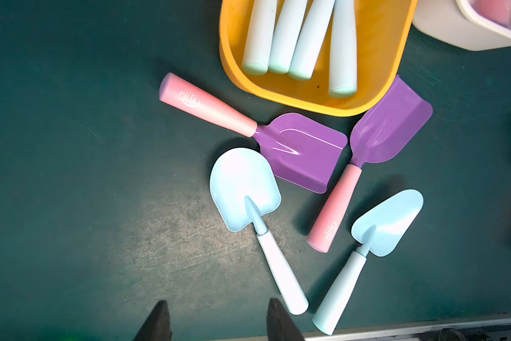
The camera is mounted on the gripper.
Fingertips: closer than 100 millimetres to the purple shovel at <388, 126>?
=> No.
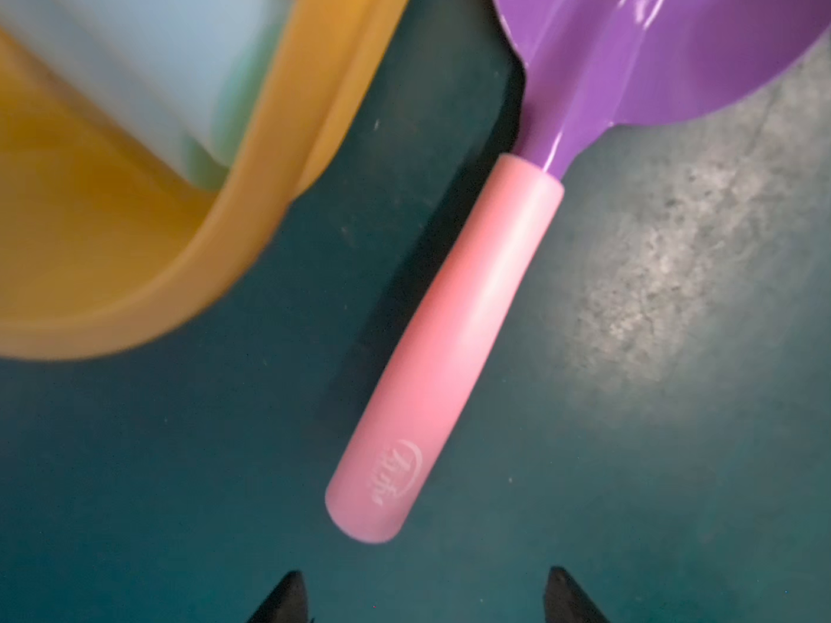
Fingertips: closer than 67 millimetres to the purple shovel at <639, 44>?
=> No.
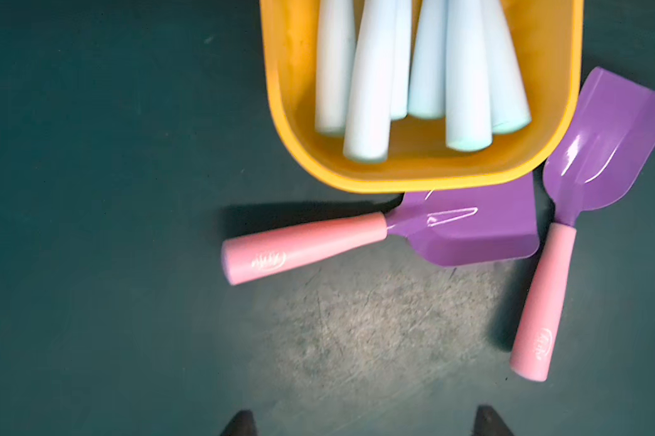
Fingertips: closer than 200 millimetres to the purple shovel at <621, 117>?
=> No.
